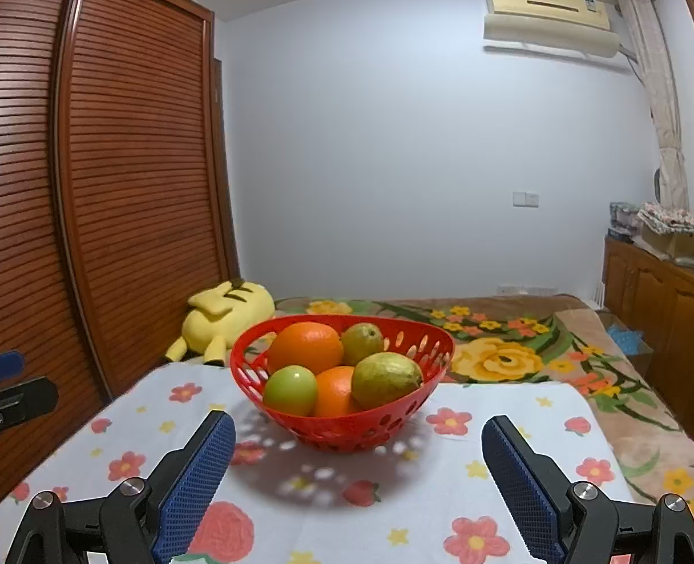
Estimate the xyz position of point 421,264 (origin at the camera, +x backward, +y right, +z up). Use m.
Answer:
(-2.213, 0.472, 0.119)

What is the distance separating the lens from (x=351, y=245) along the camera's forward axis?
228.7 cm

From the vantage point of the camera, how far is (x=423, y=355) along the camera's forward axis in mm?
412

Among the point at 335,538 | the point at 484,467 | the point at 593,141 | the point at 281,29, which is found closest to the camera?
the point at 335,538

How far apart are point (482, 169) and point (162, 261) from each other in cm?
178.8

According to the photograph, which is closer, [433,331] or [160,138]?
[433,331]

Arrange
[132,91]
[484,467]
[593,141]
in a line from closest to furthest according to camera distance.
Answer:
[484,467] < [132,91] < [593,141]

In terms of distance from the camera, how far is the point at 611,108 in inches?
62.41

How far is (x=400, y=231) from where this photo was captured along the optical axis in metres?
2.19

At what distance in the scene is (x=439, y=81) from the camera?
1853 mm

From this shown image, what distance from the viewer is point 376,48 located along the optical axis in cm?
187.0

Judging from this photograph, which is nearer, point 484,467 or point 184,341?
point 484,467

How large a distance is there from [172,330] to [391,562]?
1074mm

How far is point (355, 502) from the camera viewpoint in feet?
0.90

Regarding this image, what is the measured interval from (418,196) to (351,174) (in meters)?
0.44

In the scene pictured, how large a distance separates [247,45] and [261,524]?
2.69 meters

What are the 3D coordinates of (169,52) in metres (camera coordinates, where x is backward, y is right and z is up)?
(-0.955, -0.638, 0.850)

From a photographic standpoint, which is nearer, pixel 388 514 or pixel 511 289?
pixel 388 514

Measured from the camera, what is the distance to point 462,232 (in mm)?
2092

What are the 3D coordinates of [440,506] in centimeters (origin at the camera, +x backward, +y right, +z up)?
(-25.9, 8.3, -19.8)

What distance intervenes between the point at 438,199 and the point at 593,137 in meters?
1.14

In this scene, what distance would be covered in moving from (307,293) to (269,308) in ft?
3.71

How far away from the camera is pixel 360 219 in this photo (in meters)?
2.22
